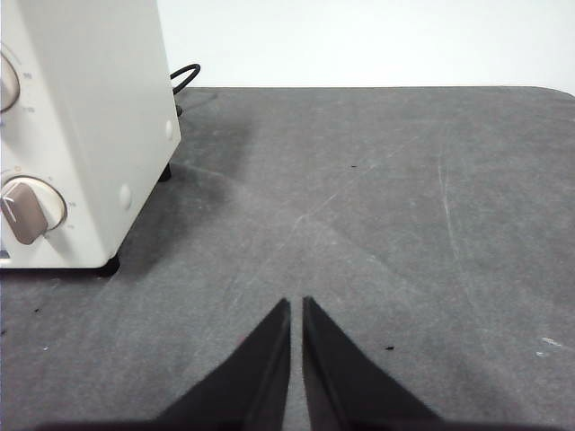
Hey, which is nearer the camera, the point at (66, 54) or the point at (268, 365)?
the point at (268, 365)
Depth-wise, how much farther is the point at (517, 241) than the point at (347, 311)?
0.062 m
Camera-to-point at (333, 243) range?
0.334 m
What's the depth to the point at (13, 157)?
0.223 m
